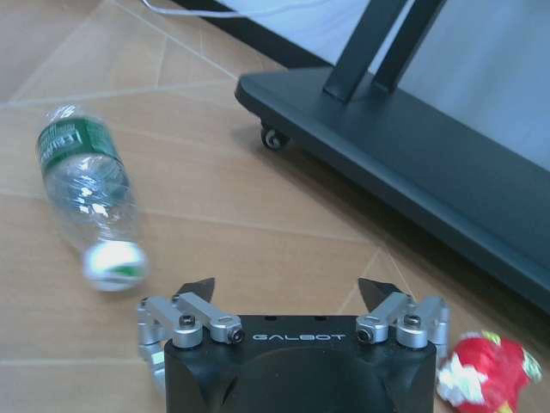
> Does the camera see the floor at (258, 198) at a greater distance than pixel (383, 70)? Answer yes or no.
No.
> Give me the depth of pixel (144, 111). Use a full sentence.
From where the picture was taken, pixel (144, 111) is about 44.5 centimeters away.
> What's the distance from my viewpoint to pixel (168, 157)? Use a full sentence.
Relative to the camera, pixel (168, 157) sits at a depth of 38.5 centimeters.
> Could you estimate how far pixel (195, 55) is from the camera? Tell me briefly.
The camera's distance to pixel (195, 55) comes out to 68.7 centimeters.
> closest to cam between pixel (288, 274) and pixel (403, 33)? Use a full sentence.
When pixel (288, 274) and pixel (403, 33) are compared by distance to the camera, the closer is pixel (288, 274).
